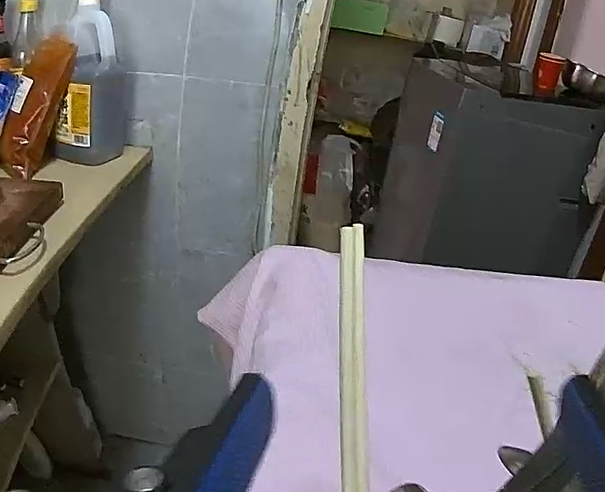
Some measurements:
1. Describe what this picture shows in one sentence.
Two dark and blue gripper fingers reach toward a cloth-covered table with long pale sticks on it, in a cluttered room with a shelf of bottles on the left and a dark grey appliance at the back.
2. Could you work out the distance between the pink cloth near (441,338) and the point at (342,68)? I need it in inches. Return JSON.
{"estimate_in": 63.9}
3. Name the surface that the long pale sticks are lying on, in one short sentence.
They are lying on a table covered with a pink cloth.
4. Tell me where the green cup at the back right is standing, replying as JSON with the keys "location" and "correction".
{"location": "on top of the dark grey appliance", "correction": "the cup is red-orange, not green"}
